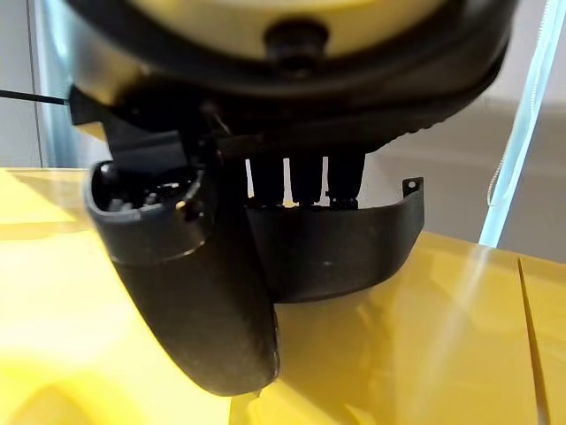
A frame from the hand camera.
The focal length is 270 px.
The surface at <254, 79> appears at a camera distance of 5.2 cm.
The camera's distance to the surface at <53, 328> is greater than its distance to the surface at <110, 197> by 7.9 cm.
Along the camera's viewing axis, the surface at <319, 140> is 6.8 cm out.
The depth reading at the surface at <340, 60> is 4.9 cm.
